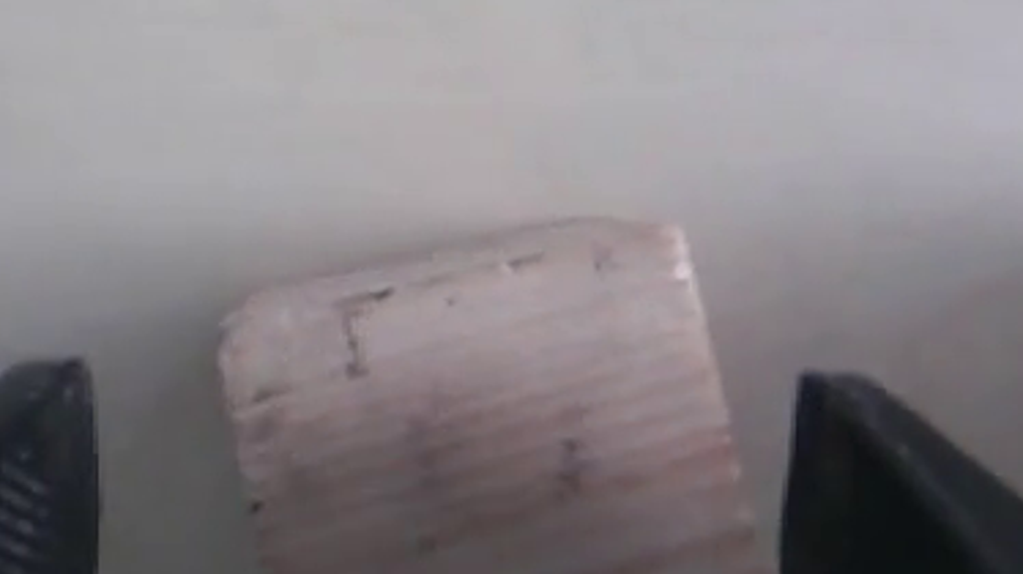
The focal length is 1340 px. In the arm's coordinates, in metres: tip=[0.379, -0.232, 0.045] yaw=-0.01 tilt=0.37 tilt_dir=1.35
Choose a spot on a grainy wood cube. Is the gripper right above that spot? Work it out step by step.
Grainy wood cube: pixel (507, 498)
Where the gripper would land: (446, 420)
Error right in the image ≈ 0.006 m
Error up in the image ≈ -0.008 m
Image right, in the arm's axes = (cos(yaw), sin(yaw)) = (cos(-0.01), sin(-0.01)) = (1.000, -0.010)
Image up, in the arm's axes = (-sin(yaw), cos(yaw)) = (0.010, 1.000)
Move = error right × image right + error up × image up = 0.006 × (1.000, -0.010) + (-0.008) × (0.010, 1.000) = (0.006, -0.008) m
Target = tip + move = (0.379, -0.232) + (0.006, -0.008) = (0.385, -0.240) m
Distance to move = √(0.006² + (-0.008)²) = 0.010 m
Lined up (within 0.02 m)? 0.010 < 0.02, so yes
